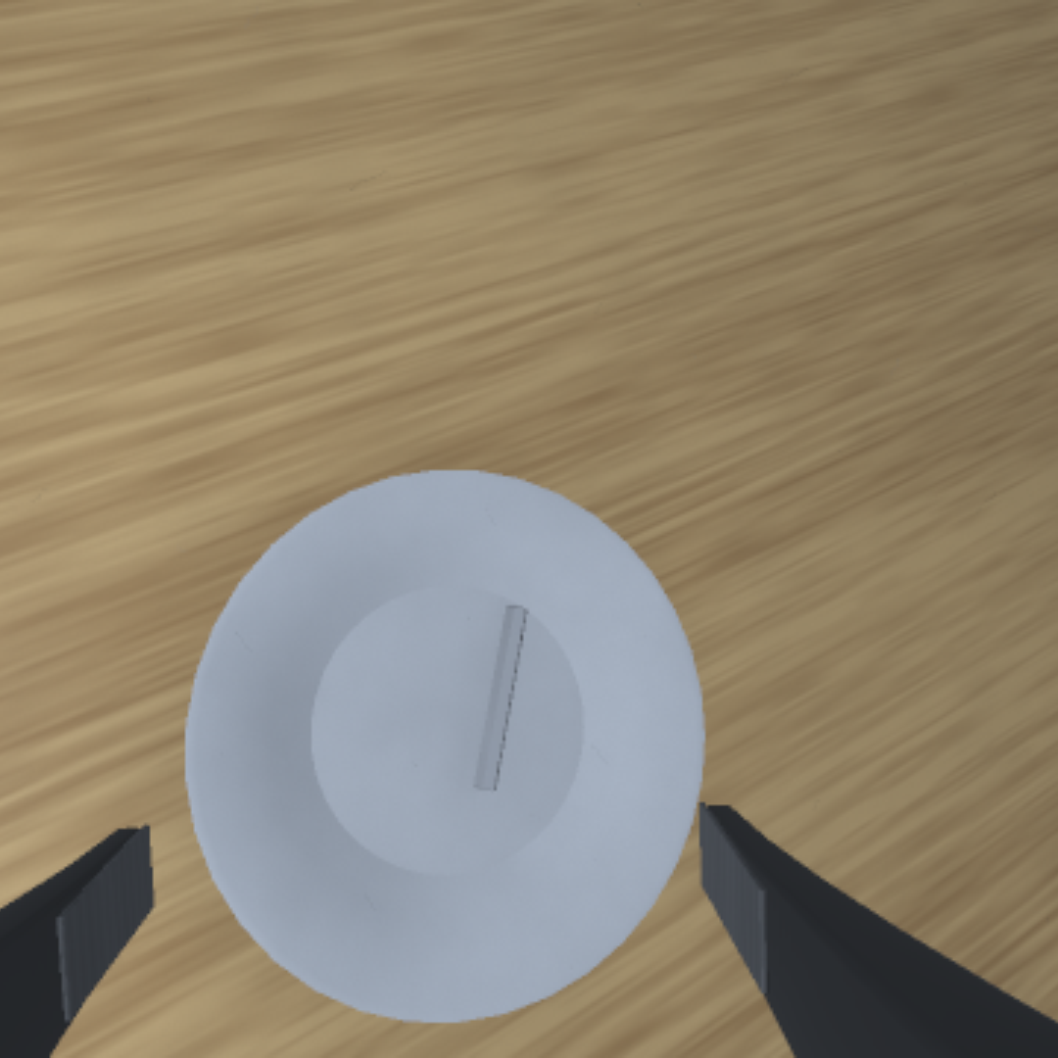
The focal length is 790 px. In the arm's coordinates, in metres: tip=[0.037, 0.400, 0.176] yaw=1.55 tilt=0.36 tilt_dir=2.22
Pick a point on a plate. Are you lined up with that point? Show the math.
Plate: at (395, 730)
Going straight down, the gripper lands at: (342, 764)
Gap right in the picture ≈ 0.017 m
Gap up in the picture ≈ 0.008 m
Picture right, in the arm's axes = (cos(yaw), sin(yaw)) = (cos(1.55), sin(1.55)) = (0.021, 1.000)
Picture up, in the arm's axes = (-sin(yaw), cos(yaw)) = (-1.000, 0.021)
Move = gap right × picture right + gap up × picture up = 0.017 × (0.021, 1.000) + 0.008 × (-1.000, 0.021) = (-0.008, 0.017) m
Target = tip + move = (0.037, 0.400) + (-0.008, 0.017) = (0.029, 0.417) m
Length of the move = √((-0.008)² + 0.017²) = 0.019 m
Lined up (within 0.02 m)? 0.019 < 0.02, so yes
